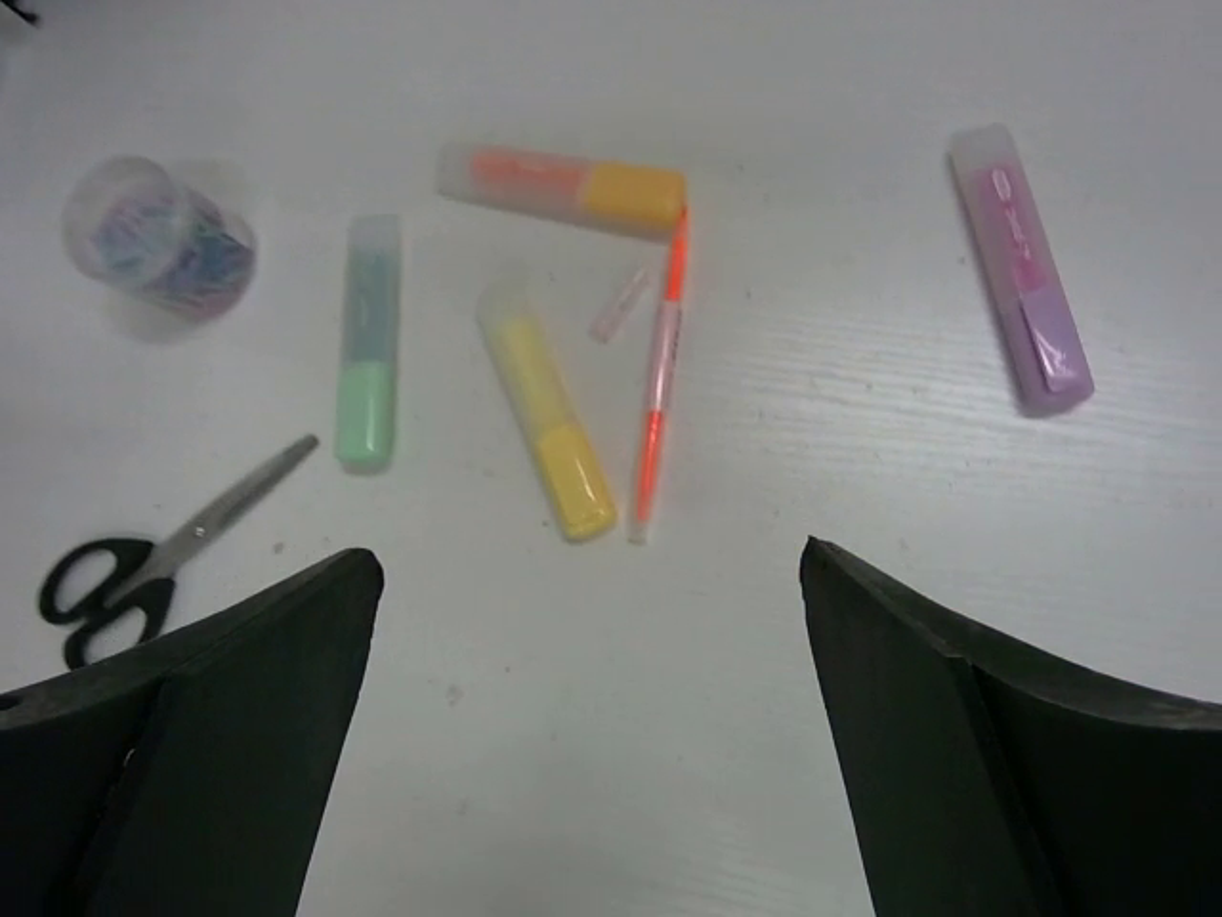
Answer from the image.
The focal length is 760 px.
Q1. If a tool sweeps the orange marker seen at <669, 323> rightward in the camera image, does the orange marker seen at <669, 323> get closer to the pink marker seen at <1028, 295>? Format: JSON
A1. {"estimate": "yes"}

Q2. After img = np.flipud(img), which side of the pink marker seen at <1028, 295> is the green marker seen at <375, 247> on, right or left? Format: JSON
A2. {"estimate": "left"}

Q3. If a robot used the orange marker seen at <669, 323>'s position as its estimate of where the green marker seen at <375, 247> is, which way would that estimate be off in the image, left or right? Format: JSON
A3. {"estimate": "right"}

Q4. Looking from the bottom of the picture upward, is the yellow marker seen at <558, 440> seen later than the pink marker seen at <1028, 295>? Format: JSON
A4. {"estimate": "no"}

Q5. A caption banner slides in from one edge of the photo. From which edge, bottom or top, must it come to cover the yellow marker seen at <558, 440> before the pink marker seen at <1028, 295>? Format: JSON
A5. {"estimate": "bottom"}

